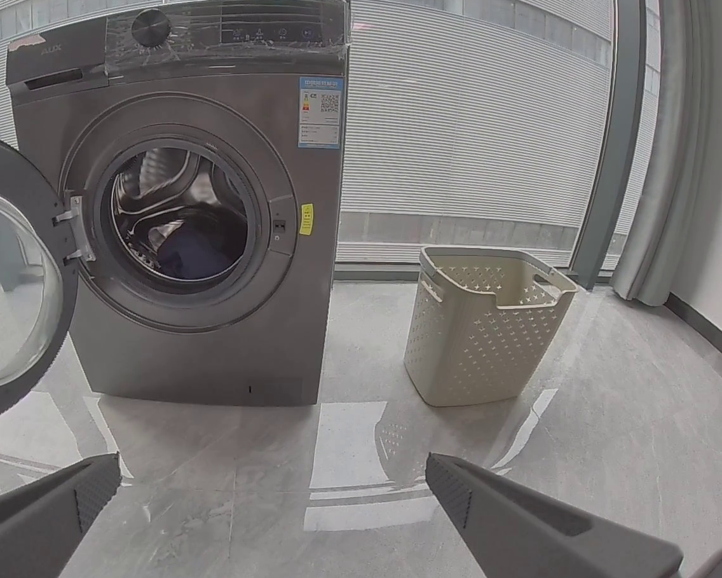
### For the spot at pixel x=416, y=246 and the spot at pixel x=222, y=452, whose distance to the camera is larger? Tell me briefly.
The spot at pixel x=416, y=246.

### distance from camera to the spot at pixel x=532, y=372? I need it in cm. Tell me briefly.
Looks like 88.8 cm.

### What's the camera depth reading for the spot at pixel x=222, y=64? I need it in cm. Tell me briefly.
About 39.4 cm.

